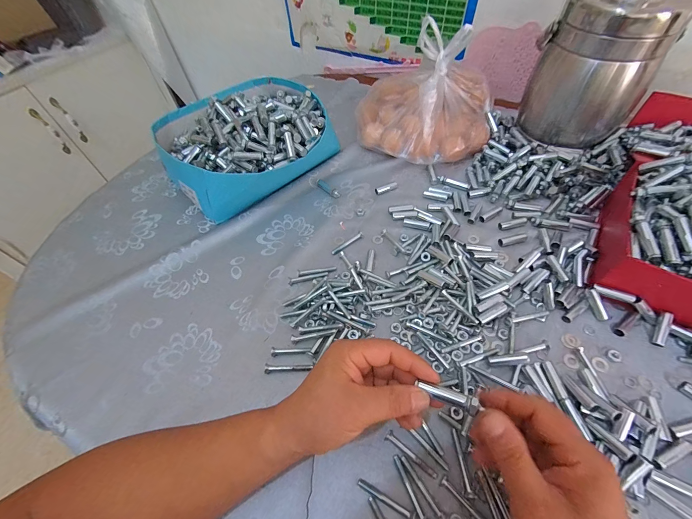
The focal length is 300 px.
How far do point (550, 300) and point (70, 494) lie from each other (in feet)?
1.63

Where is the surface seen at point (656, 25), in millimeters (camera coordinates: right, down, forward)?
(400, -302, 388)

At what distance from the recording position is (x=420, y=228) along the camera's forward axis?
45.6 cm

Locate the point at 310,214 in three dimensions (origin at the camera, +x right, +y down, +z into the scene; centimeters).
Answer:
(-6.0, -7.5, 49.9)

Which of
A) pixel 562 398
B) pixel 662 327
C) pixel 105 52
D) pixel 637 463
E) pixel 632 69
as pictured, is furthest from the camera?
pixel 105 52

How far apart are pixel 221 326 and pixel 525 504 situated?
34.5 centimetres

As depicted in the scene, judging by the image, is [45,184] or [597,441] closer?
[597,441]

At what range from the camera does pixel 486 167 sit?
0.52 metres

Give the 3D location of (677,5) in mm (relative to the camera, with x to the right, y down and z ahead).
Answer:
(418, -320, 379)

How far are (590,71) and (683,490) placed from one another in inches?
20.57

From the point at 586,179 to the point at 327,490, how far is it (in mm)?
547

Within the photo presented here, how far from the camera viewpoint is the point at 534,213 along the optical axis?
1.510 ft

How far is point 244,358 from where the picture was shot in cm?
35.9

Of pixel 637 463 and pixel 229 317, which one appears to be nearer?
pixel 637 463

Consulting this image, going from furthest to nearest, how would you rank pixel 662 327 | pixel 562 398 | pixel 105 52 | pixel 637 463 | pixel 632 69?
pixel 105 52 → pixel 632 69 → pixel 662 327 → pixel 562 398 → pixel 637 463

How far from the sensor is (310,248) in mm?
453

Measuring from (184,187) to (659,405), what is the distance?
0.66 m

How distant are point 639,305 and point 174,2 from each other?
54.55 inches

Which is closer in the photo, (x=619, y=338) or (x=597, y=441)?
(x=597, y=441)

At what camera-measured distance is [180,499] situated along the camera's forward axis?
0.23 metres

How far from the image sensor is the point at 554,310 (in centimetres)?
37.1

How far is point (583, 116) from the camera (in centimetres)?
48.4

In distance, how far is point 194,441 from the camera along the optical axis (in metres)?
0.25
